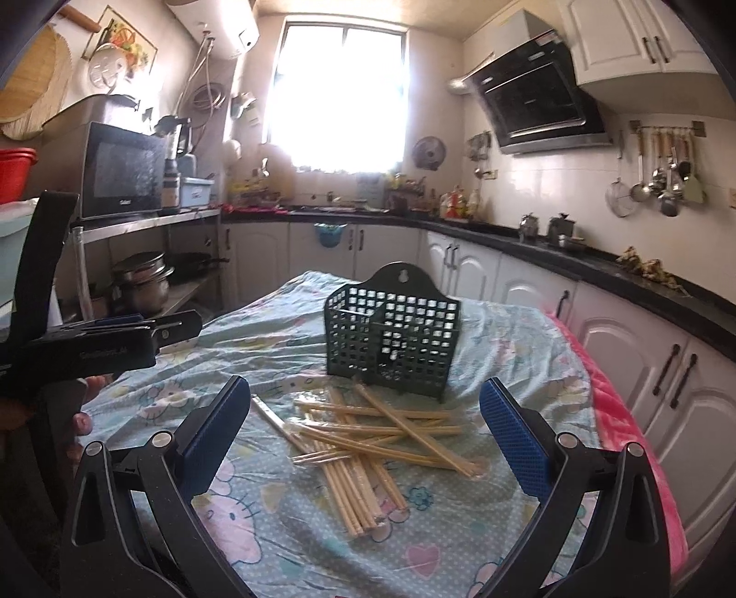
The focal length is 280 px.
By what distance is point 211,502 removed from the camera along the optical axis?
0.578ft

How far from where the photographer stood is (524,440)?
0.227ft

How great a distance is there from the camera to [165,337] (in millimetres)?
129

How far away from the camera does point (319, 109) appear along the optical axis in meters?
1.90

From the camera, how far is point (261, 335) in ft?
1.65

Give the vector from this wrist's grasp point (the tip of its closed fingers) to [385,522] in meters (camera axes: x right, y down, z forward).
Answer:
(0.016, 0.150, 0.056)

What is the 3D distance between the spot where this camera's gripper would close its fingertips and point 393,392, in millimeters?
263

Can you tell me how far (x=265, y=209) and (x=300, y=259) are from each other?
402 millimetres

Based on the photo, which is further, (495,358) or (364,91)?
(364,91)

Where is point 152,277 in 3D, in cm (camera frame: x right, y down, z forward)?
(-74.7, -8.6, 78.5)

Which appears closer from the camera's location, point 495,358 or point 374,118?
point 495,358

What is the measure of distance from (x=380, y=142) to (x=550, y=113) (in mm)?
1418

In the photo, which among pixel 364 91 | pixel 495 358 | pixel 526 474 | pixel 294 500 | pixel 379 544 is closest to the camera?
pixel 526 474

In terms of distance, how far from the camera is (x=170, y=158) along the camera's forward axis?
849mm

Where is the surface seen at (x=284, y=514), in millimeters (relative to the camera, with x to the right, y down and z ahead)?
(-68, 180, 182)

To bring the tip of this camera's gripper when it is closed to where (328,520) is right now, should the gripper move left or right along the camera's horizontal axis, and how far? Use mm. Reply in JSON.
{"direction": "left", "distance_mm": 32}

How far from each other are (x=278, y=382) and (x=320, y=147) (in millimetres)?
2134

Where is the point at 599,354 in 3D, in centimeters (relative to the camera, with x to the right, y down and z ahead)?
(61.5, 13.9, 54.3)

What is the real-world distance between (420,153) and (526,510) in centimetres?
237.5

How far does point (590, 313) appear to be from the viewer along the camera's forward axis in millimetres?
584

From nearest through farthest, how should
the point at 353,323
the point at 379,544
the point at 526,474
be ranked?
the point at 526,474 < the point at 379,544 < the point at 353,323

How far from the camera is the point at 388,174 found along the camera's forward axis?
6.845 ft

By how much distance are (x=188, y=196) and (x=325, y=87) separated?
5.135 ft

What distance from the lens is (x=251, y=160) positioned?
1836mm

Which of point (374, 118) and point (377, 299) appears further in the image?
point (374, 118)

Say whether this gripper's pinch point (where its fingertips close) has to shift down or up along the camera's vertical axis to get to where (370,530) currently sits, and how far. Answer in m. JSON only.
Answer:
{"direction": "down", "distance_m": 0.151}

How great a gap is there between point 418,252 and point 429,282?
57.44 inches
